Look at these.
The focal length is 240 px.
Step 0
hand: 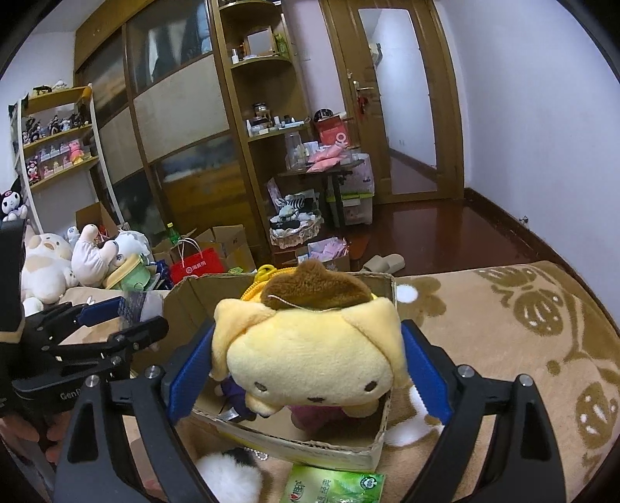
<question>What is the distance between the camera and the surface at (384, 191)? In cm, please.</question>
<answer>about 177.4 centimeters</answer>
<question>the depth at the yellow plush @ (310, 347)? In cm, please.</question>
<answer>about 8.8 centimeters</answer>
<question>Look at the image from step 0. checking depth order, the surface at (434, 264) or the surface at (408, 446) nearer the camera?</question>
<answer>the surface at (408, 446)</answer>
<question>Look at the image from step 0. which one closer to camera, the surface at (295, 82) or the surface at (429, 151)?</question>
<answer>the surface at (295, 82)</answer>
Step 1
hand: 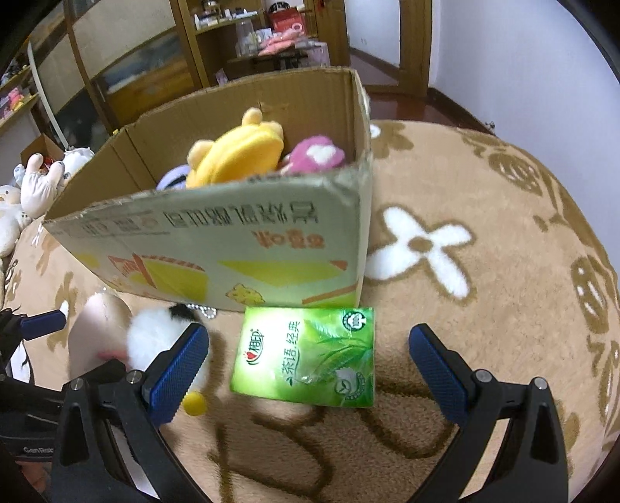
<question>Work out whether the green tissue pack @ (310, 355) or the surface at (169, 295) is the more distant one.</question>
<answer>the surface at (169, 295)</answer>
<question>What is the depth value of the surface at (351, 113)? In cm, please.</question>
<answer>about 16.3 centimeters</answer>
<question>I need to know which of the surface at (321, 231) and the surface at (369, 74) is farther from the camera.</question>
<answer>the surface at (369, 74)</answer>
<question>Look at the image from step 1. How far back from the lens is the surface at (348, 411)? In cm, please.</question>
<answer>about 11.5 centimeters</answer>
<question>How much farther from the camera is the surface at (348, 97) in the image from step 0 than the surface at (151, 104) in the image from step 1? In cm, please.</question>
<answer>47.2 centimeters</answer>
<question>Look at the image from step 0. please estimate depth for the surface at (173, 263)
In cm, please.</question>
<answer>about 105.2 centimeters</answer>
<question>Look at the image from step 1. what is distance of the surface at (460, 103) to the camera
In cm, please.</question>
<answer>about 115.6 centimeters</answer>
